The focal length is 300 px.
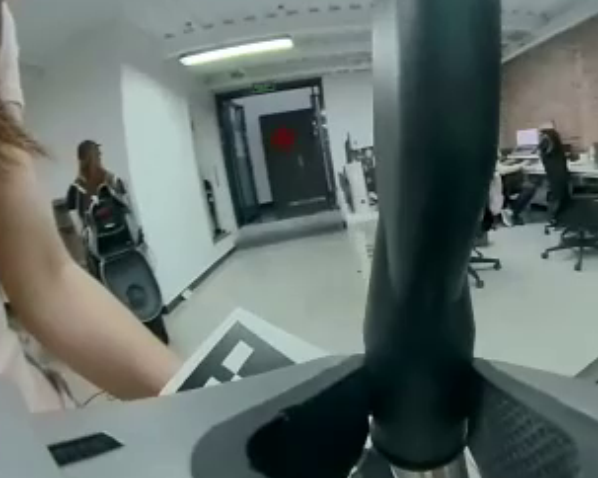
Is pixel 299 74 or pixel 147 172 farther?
pixel 299 74

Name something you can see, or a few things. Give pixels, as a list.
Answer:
- dark nozzle [429, 97]

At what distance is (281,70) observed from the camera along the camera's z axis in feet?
15.371

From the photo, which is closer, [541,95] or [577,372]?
[577,372]

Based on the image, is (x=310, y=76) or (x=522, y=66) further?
(x=310, y=76)

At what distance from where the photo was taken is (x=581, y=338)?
3.704 ft

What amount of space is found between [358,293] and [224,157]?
3.778 metres

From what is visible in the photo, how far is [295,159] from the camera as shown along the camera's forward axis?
18.220 feet

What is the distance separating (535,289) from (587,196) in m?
1.091

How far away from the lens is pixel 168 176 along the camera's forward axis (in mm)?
3833

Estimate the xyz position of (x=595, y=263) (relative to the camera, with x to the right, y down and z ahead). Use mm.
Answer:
(2404, 273, 1679)

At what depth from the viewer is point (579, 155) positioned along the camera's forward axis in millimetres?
2436

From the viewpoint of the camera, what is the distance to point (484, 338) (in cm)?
151.8

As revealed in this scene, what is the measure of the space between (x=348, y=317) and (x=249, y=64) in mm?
4203

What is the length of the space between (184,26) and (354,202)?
3137mm

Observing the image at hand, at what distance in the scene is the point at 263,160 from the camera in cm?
572.9

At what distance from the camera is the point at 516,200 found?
10.311 ft

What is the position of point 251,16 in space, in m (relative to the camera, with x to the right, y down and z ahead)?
(-0.740, -2.535, 3.178)
